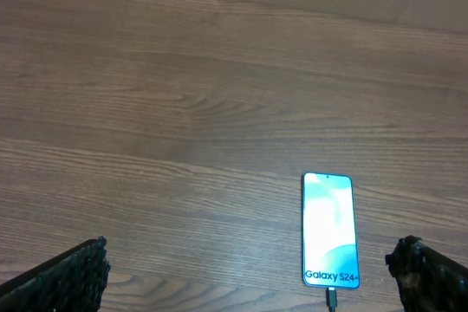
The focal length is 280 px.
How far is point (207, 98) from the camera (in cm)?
47.4
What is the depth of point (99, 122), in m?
0.440
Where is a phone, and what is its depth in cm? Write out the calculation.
Pixel: (330, 252)
Edges: (331, 174), (331, 286)
Size in the image = 286 - 174 = 112 px
Actual size ≈ 15.5 cm
Distance from the camera = focal length · actual size / size in the image = 280 · 15.5 / 112 = 38.8 cm
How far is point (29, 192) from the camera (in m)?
0.389
